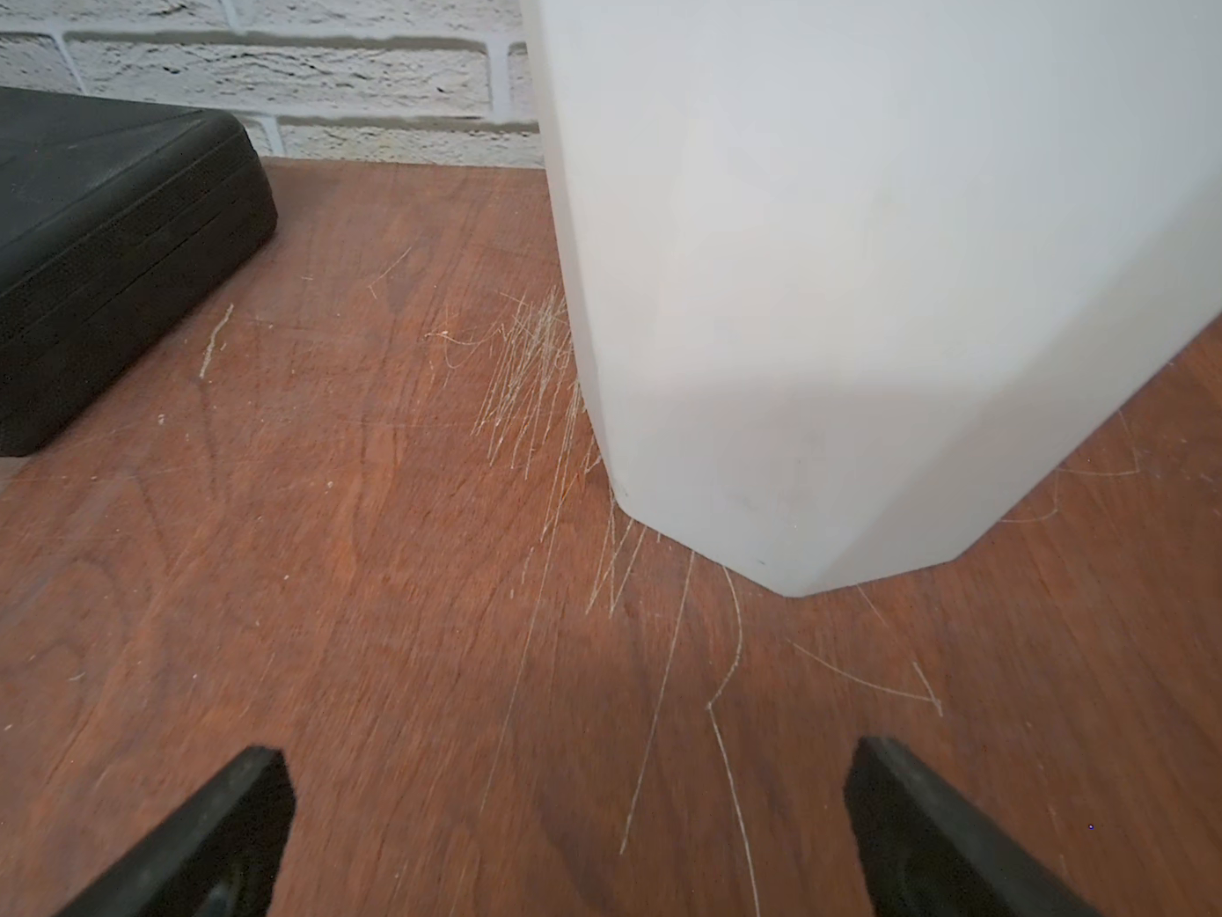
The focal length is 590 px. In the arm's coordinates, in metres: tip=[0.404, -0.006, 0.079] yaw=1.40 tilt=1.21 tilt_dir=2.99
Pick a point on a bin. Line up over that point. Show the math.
Bin: at (899, 243)
Spot straight below the gripper: (592, 866)
Offset right in the picture ≈ 0.055 m
Offset up in the picture ≈ 0.063 m
Picture right, in the arm's axes = (cos(yaw), sin(yaw)) = (cos(1.40), sin(1.40)) = (0.170, 0.985)
Picture up, in the arm's axes = (-sin(yaw), cos(yaw)) = (-0.985, 0.170)
Move = offset right * picture right + offset up * picture up = 0.055 * (0.170, 0.985) + 0.063 * (-0.985, 0.170) = (-0.053, 0.065) m
New position = tip + move = (0.404, -0.006) + (-0.053, 0.065) = (0.351, 0.059) m
Length of the move = sqrt((-0.053)^2 + 0.065^2) = 0.084 m
Lined up already (within 0.02 m)? 0.084 >= 0.02, so no
